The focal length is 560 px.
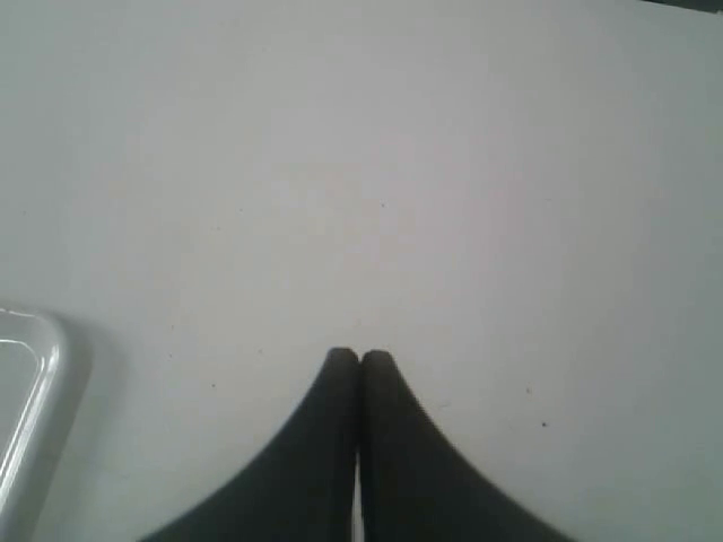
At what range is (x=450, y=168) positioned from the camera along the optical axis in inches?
14.53

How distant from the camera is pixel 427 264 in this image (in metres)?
0.34

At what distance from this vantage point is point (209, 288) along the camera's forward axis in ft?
1.06

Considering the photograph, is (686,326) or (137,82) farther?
(137,82)

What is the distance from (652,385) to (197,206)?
286mm

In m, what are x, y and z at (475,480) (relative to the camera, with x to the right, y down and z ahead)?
(0.015, 0.031, 0.073)

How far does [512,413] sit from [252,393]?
141mm

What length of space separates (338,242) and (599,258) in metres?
0.16

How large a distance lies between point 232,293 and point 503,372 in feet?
0.53

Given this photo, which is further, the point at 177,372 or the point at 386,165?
the point at 386,165

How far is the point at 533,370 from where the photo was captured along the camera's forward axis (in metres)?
0.32

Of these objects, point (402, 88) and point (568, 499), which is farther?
point (402, 88)

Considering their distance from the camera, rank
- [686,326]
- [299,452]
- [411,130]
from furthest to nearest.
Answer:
[411,130], [686,326], [299,452]

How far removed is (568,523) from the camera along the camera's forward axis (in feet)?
0.93

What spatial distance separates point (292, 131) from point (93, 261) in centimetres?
14.7

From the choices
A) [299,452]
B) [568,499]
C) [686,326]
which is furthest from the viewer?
[686,326]

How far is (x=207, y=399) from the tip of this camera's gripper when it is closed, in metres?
0.20

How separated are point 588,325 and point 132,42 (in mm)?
356

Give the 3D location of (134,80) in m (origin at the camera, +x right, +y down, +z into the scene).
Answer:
(-0.153, -0.112, 0.382)

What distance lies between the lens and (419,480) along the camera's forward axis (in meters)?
0.07

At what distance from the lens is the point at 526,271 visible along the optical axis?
1.117ft

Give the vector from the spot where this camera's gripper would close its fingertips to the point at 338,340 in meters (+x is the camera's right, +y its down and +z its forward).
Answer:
(-0.012, 0.022, 0.195)

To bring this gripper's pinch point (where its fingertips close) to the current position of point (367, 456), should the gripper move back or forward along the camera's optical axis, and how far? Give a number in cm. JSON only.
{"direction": "back", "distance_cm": 2.9}

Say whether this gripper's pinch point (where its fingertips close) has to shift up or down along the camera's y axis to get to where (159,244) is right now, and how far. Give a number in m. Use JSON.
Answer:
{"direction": "up", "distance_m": 0.033}

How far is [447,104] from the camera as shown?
392 millimetres

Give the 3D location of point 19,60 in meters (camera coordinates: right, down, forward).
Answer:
(-0.231, -0.126, 0.382)

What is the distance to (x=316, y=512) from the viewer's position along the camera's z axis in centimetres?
6.3
